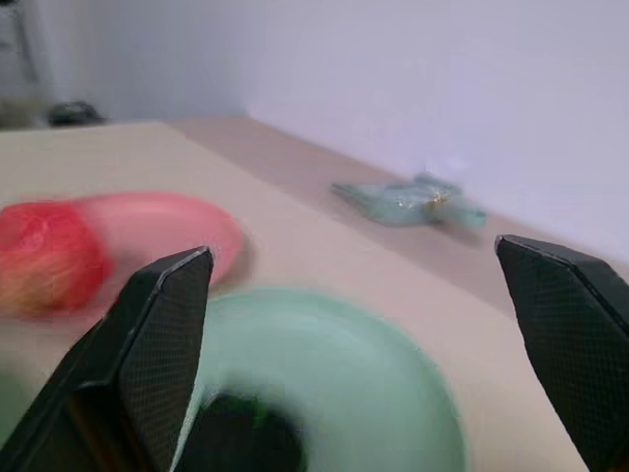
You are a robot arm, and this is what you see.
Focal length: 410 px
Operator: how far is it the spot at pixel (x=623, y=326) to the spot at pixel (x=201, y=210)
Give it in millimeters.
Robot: ~357 millimeters.
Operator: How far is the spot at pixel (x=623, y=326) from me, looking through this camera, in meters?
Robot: ~0.062 meters.
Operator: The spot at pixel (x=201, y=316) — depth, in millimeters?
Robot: ~90 millimeters.
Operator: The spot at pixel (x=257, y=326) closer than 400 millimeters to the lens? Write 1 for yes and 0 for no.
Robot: 1
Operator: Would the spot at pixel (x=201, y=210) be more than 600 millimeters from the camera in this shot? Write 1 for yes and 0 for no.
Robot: 0
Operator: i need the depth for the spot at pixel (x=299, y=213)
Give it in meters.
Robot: ~0.457 meters.
